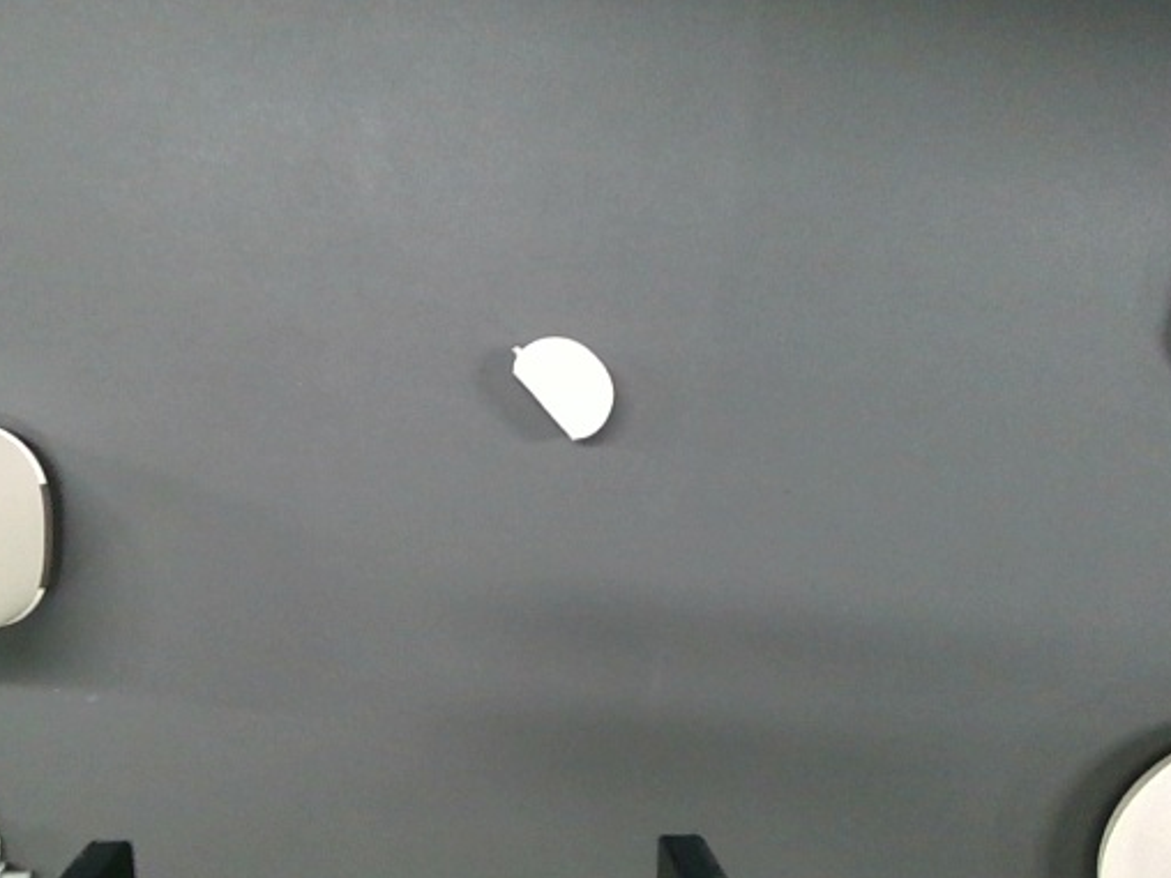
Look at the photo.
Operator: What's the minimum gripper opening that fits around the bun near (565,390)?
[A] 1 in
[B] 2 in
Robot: B
